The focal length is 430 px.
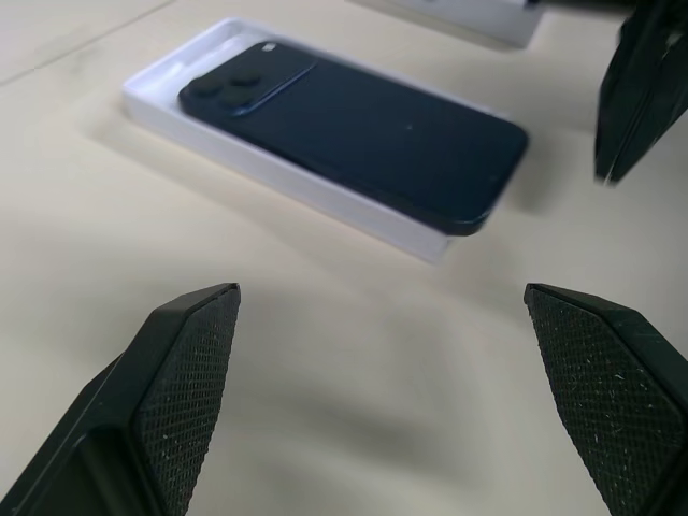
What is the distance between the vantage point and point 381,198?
0.167 metres

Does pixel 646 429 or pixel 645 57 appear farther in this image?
pixel 645 57

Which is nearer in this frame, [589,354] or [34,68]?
[589,354]

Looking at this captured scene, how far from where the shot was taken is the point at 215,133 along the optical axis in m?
0.187

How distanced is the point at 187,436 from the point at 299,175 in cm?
12.6

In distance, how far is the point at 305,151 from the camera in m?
0.177

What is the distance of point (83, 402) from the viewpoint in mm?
60

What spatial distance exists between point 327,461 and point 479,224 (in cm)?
9.9

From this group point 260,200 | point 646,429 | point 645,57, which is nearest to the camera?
point 646,429

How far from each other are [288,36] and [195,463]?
251mm

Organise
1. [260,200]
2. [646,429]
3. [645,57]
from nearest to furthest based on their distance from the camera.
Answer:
[646,429], [645,57], [260,200]

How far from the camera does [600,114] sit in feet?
0.471

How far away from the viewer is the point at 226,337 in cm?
9.3

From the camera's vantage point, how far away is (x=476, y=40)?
0.287 metres

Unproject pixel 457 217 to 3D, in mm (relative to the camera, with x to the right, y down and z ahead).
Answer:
(43, -16, 159)

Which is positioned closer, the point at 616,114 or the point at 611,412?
the point at 611,412

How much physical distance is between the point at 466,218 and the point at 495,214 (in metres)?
0.042

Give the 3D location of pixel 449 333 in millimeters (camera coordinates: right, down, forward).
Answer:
(38, 26, 151)

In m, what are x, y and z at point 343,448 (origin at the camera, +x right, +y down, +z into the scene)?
(0.000, 0.055, 0.123)

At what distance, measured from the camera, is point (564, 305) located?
0.086 m

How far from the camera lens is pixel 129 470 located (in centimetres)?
5.7

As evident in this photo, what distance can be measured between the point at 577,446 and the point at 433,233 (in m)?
0.097
